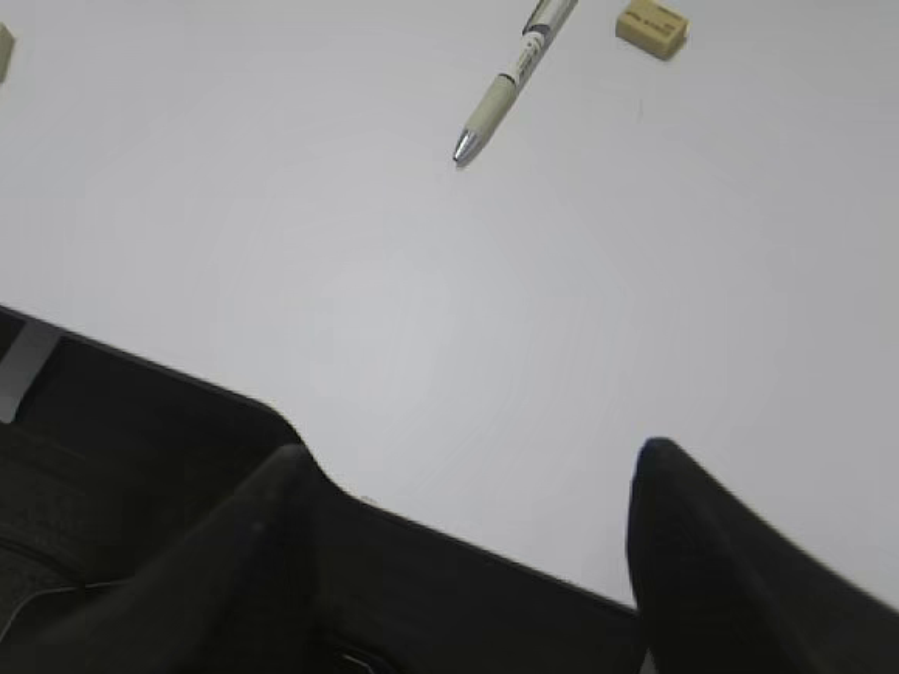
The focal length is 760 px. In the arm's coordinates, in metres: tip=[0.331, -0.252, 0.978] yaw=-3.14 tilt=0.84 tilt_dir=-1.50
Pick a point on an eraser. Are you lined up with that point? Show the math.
Eraser: at (653, 25)
Going straight down, the gripper lands at: (518, 651)
Offset right in the image ≈ 0.082 m
Offset up in the image ≈ 0.280 m
Image right, in the arm's axes = (cos(yaw), sin(yaw)) = (cos(-3.14), sin(-3.14)) = (-1.000, -0.002)
Image up, in the arm's axes = (-sin(yaw), cos(yaw)) = (0.002, -1.000)
Move = offset right * image right + offset up * image up = 0.082 * (-1.000, -0.002) + 0.280 * (0.002, -1.000) = (-0.081, -0.280) m
Goal = tip + move = (0.331, -0.252) + (-0.081, -0.280) = (0.250, -0.532) m
Length of the move = sqrt((-0.081)^2 + (-0.280)^2) = 0.291 m
Lined up (within 0.02 m)? 0.291 >= 0.02, so no
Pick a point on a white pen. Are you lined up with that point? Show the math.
White pen: at (513, 81)
Going straight down, the gripper lands at: (518, 651)
Offset right in the image ≈ 0.010 m
Offset up in the image ≈ 0.250 m
Image right, in the arm's axes = (cos(yaw), sin(yaw)) = (cos(-3.14), sin(-3.14)) = (-1.000, -0.002)
Image up, in the arm's axes = (-sin(yaw), cos(yaw)) = (0.002, -1.000)
Move = offset right * image right + offset up * image up = 0.010 * (-1.000, -0.002) + 0.250 * (0.002, -1.000) = (-0.009, -0.250) m
Goal = tip + move = (0.331, -0.252) + (-0.009, -0.250) = (0.322, -0.502) m
Length of the move = sqrt((-0.009)^2 + (-0.250)^2) = 0.250 m
Lined up (within 0.02 m)? 0.250 >= 0.02, so no
